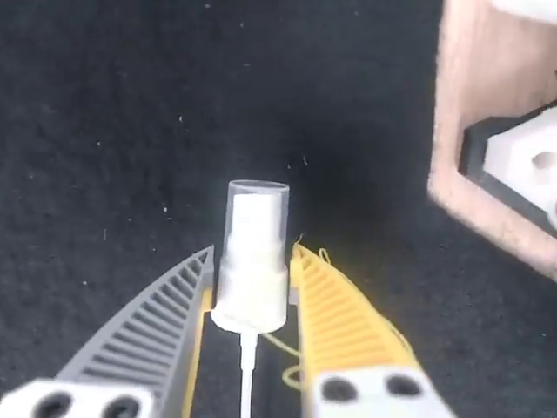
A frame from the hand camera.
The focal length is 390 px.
Find the depth of the brown board @ x=487, y=70.
A. 0.115m
B. 0.292m
C. 0.183m
Answer: A
Tell me the distance from the camera to the spot at x=413, y=81.
A. 0.226m
B. 0.121m
Answer: B
Estimate depth: the spot at x=218, y=48.
A. 0.128m
B. 0.084m
C. 0.195m
Answer: A
Say whether the spot at x=51, y=107 is located less than 0.06m from the camera that shot this.
A. No
B. Yes
Answer: A
Please estimate how far the brown board @ x=487, y=70 lies from the spot at x=92, y=277.
A. 0.218m
B. 0.147m
C. 0.099m
Answer: B
distance from camera to the spot at x=138, y=39?
A. 0.062m
B. 0.131m
C. 0.029m
D. 0.014m
Answer: B
What is the distance between the camera and the spot at x=258, y=163?
A. 0.061m
B. 0.042m
C. 0.090m
D. 0.133m
Answer: D
Please tell me whether the spot at x=92, y=277 or the spot at x=391, y=96 is farther from the camera.
A. the spot at x=92, y=277
B. the spot at x=391, y=96
Answer: A
